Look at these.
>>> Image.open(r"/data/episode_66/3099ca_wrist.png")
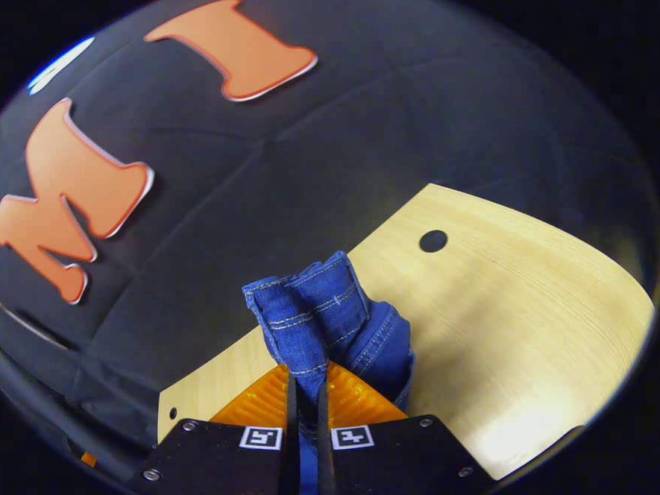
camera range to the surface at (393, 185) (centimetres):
40.2
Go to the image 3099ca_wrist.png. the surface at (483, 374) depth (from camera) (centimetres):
14.1
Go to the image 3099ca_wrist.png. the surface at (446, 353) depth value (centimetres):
18.1
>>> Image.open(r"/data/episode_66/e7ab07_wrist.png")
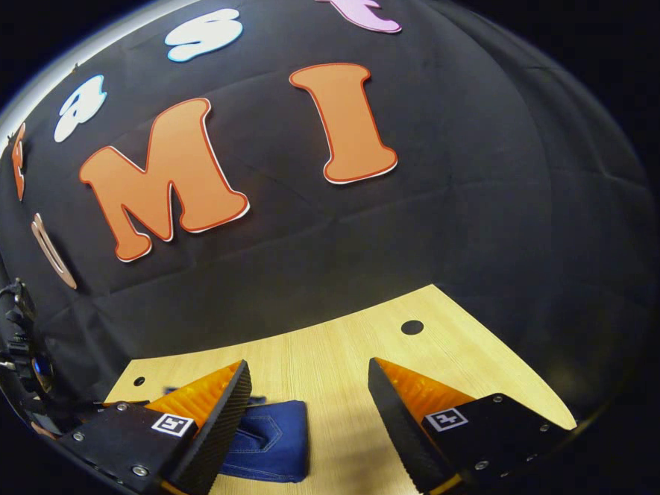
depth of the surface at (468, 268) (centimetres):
66.3
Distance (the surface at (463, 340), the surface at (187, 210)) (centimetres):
67.5
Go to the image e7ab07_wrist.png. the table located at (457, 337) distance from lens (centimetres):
45.4
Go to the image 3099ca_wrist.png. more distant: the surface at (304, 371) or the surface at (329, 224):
surface at (329, 224)
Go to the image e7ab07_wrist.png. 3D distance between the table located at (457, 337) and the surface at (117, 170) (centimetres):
86.6
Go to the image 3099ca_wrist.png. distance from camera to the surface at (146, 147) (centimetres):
19.1
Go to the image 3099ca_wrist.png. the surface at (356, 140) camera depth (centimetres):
32.1
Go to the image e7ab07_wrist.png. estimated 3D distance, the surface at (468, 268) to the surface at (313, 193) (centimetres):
54.6
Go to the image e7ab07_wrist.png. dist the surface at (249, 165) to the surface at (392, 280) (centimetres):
47.4
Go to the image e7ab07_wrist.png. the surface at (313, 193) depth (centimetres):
47.1
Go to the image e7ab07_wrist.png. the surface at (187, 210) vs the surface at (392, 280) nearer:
surface at (187, 210)
